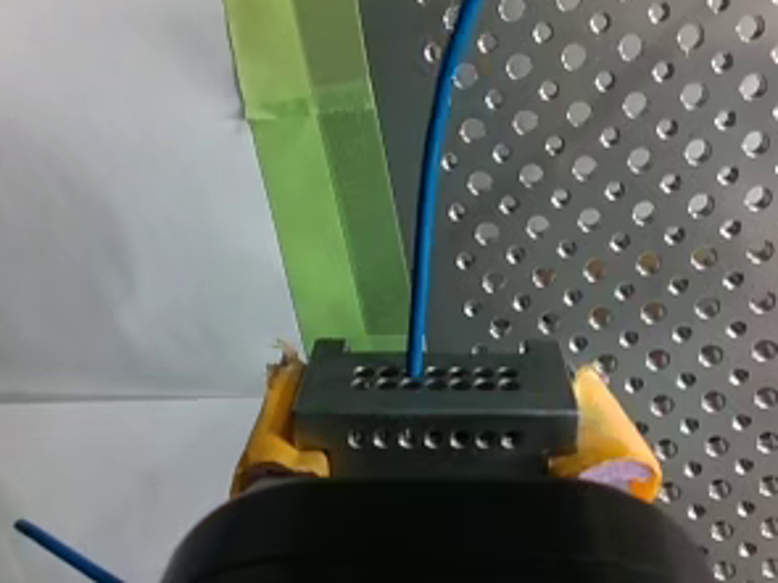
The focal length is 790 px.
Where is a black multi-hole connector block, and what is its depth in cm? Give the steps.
Location: (470, 420)
Edges: (294, 408), (576, 408)
Size in pixels = 576 - 294 = 282 px
Physical size ~ 4.0 cm
Distance from the camera = focal length * physical size / size in pixels = 790 * 4.0 / 282 = 11.2 cm
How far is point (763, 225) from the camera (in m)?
0.297
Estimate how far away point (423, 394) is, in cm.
11.6
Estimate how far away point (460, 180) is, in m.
0.306
